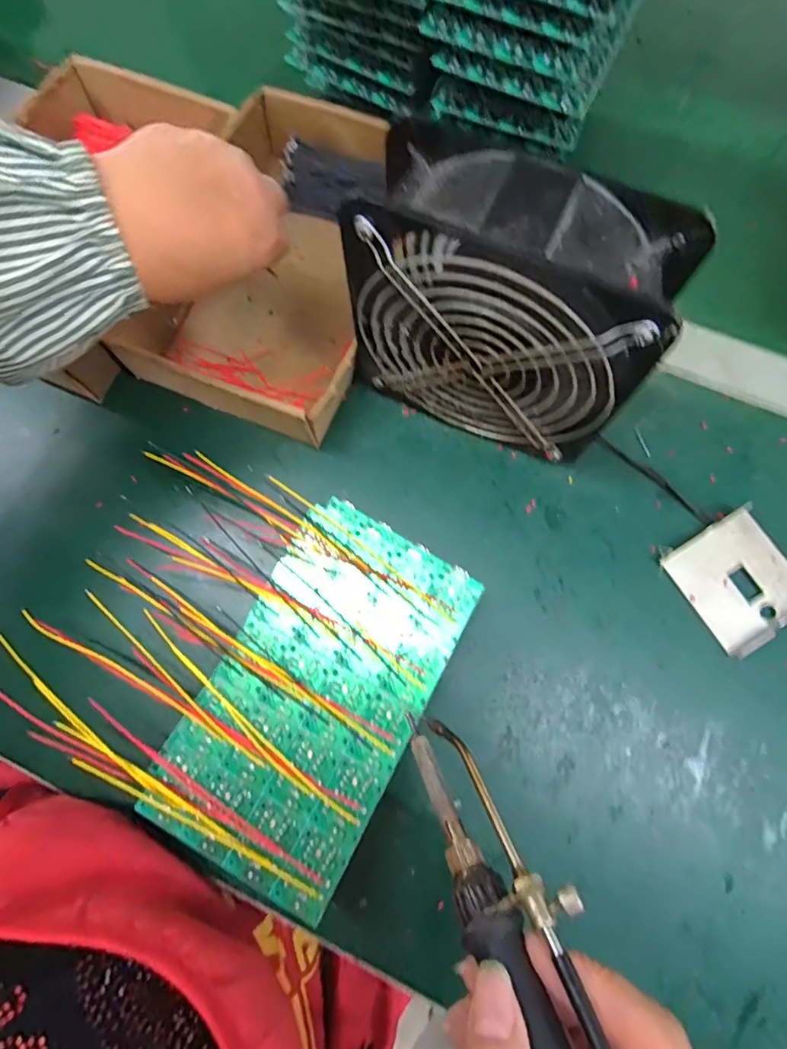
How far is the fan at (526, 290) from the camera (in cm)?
27.5
